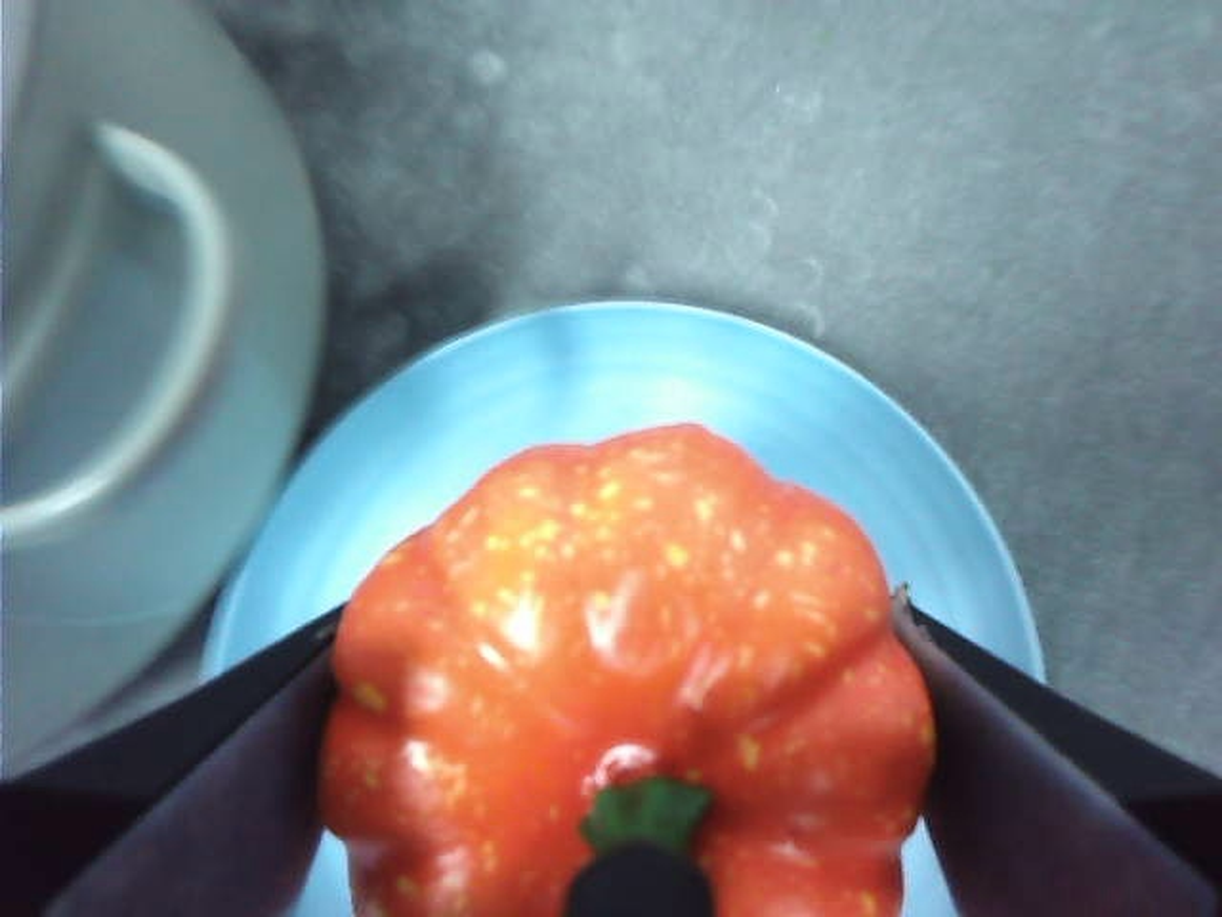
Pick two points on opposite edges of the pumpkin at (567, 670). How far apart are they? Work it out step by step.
Actual size ~ 7.1 cm
Edge pixels: (335, 670), (917, 670)
Size in pixels = 917 - 335 = 582 px
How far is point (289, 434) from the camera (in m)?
0.220
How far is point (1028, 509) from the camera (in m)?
0.238
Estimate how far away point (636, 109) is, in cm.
27.5
